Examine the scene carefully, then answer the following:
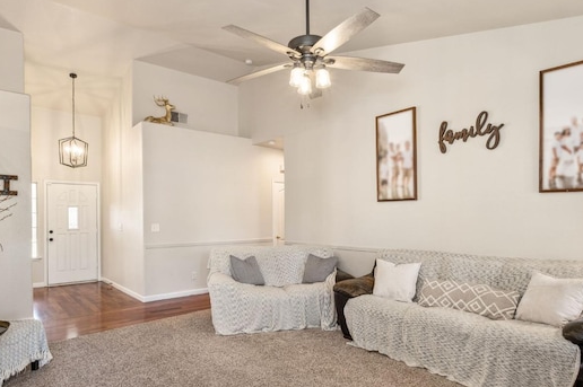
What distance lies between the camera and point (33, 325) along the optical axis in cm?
289

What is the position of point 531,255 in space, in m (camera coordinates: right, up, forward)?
(2.24, -0.59, 3.41)

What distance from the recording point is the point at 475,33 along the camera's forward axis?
3.81 m

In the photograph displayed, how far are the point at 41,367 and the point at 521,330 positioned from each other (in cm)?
387

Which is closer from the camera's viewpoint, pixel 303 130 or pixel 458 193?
pixel 458 193

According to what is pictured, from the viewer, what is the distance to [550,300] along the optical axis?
2.75m

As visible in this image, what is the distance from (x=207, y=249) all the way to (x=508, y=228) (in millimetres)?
4378

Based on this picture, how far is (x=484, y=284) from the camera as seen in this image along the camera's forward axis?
3299 mm

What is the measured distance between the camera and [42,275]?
658 cm

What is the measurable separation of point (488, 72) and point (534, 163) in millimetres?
1014

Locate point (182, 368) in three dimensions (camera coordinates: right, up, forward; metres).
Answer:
(-0.94, -1.50, 2.98)

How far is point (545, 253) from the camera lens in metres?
3.34

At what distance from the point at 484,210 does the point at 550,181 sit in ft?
2.02

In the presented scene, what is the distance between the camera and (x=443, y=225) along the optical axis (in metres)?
4.02

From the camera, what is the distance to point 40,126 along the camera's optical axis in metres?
6.73

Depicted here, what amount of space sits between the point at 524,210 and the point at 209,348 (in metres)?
3.29

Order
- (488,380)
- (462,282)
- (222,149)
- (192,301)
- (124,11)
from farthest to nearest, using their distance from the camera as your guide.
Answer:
(222,149)
(192,301)
(124,11)
(462,282)
(488,380)

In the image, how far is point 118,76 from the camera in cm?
607

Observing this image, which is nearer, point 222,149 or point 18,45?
point 18,45

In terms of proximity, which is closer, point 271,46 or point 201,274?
point 271,46

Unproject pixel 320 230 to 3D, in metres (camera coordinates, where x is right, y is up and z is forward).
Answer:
(0.42, -0.56, 5.33)

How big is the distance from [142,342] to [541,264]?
3.83 metres

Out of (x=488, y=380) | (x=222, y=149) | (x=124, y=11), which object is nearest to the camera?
(x=488, y=380)
